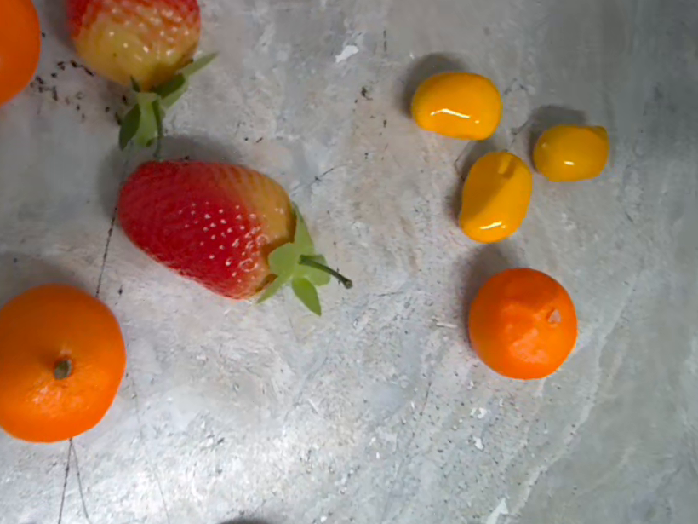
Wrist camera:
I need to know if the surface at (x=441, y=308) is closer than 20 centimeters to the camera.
No
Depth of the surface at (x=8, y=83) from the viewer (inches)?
Roughly 5.5 inches
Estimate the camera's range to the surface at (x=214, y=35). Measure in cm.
Roughly 19.6 centimeters
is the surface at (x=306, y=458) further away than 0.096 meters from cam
Yes
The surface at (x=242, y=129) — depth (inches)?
Roughly 8.0 inches
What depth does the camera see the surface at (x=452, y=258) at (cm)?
Roughly 25.9 centimeters
